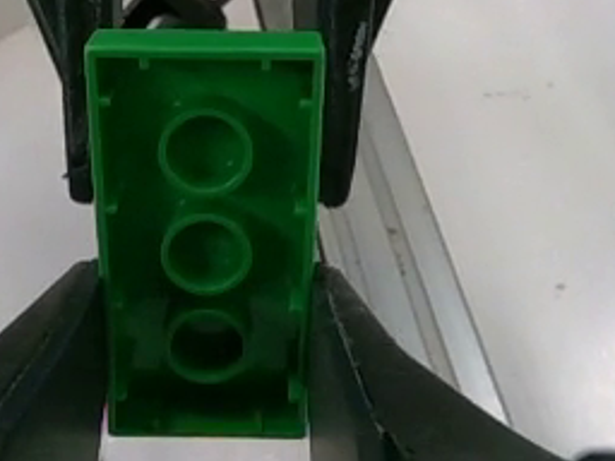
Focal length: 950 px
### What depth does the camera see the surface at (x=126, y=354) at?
14.5 cm

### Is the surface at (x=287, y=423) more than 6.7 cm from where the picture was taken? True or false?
true

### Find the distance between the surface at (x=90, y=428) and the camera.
12.7 cm

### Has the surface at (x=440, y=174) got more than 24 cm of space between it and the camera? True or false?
true

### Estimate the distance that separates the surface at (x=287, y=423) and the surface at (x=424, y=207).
39.3 cm

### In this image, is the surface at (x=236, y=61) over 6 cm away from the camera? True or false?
true

